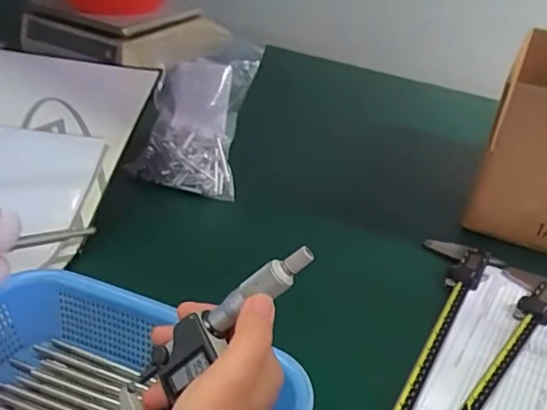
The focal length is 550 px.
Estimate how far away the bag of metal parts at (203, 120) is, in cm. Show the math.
Endpoints: (241, 39), (202, 196)
Physical span: about 21.5 cm
Span in the image = sqrt((241 - 202)^2 + (196 - 39)^2) = 162 px
Distance from the camera = focal length * physical span / span in the image = 550 * 21.5 / 162 = 73.0 cm
